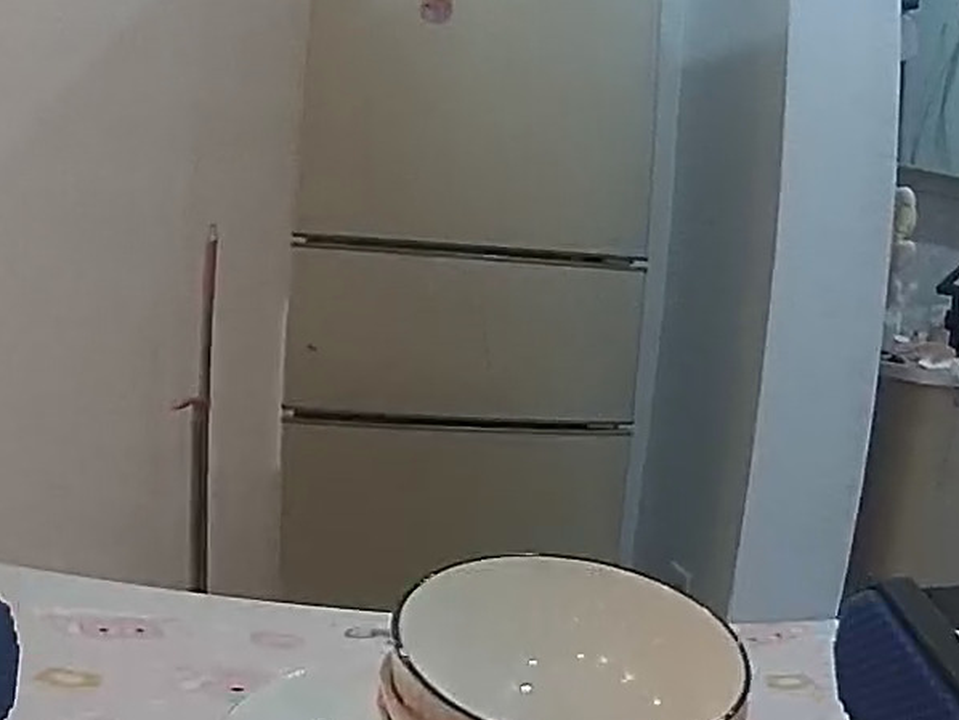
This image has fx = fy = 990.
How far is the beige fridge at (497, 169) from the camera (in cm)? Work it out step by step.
Actual size ≈ 51.8 cm
Edges: (300, 157), (651, 180)
Apparent size = √((651 − 300)² + (180 − 157)²) = 352 px
Distance = focal length × actual size / apparent size = 990 × 51.8 / 352 = 145.7 cm
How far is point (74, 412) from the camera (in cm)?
180.7
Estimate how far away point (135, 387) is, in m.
1.82
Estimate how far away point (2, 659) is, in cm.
10.6
